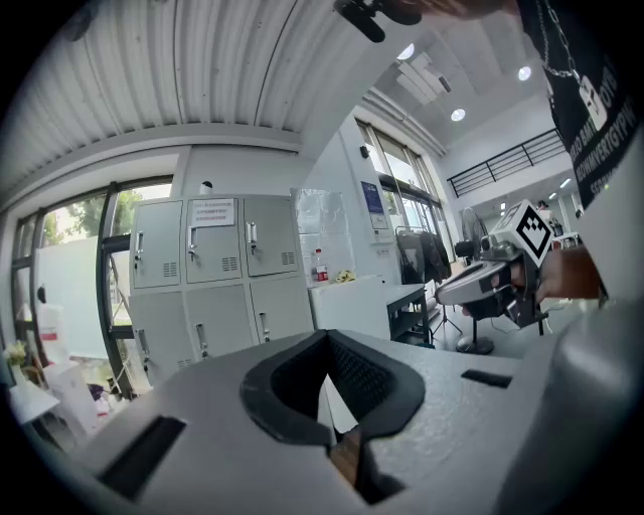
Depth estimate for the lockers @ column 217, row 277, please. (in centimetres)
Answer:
62.9 centimetres
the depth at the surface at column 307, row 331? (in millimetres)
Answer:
771 millimetres
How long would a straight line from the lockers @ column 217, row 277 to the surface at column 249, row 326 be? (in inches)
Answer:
10.9 inches
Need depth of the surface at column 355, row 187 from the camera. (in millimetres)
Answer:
1794 millimetres
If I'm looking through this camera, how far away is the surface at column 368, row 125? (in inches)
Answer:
119.7 inches
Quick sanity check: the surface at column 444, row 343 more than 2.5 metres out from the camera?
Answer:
no
